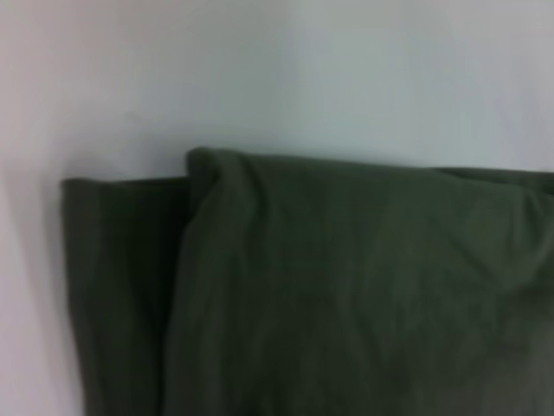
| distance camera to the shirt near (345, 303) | 22.9 cm. |
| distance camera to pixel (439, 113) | 33.8 cm. |
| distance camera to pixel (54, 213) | 17.2 cm. |
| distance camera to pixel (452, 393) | 28.1 cm. |
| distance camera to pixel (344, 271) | 22.5 cm. |
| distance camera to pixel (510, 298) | 34.7 cm. |
